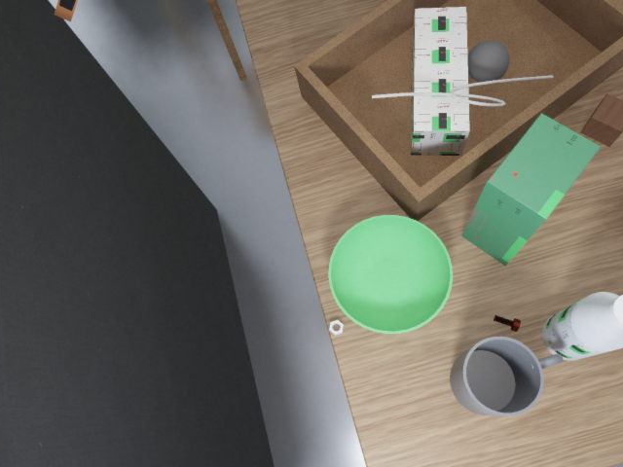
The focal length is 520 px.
Question: Please report the distance between the lens and the mug at pixel (499, 377).
Answer: 61.3 cm

Question: Please report the distance between the lens and pixel (124, 81).
Answer: 201.7 cm

Question: Please report the distance between the lens and the ball at pixel (488, 61).
Answer: 69.6 cm

